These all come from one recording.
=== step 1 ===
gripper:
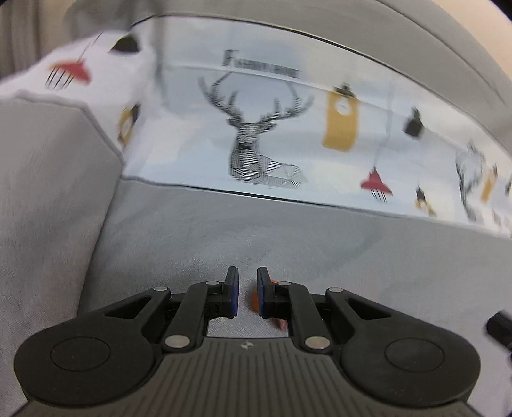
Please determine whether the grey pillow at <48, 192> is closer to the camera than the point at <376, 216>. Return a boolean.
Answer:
True
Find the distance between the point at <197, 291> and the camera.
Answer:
10.0 centimetres
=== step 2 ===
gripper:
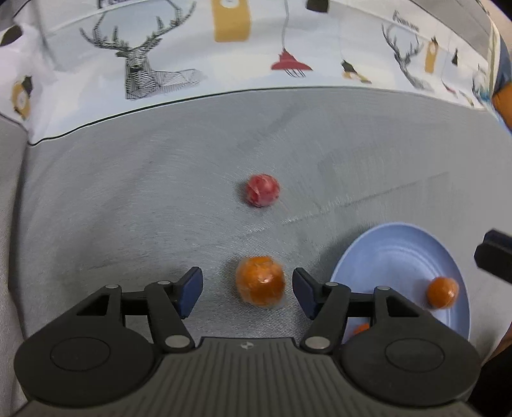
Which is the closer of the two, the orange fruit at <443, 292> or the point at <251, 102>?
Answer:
The orange fruit at <443, 292>
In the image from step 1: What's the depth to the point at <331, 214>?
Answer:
35.2 centimetres
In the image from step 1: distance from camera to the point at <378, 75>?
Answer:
34.6 centimetres
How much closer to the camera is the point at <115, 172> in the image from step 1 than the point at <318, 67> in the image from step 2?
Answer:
11.3 centimetres
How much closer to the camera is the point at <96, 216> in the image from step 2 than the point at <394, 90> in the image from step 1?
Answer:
15.8 centimetres
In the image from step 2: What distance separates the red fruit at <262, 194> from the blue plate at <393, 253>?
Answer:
14.9 centimetres
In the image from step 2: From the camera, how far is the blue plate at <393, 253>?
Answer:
21.5 centimetres
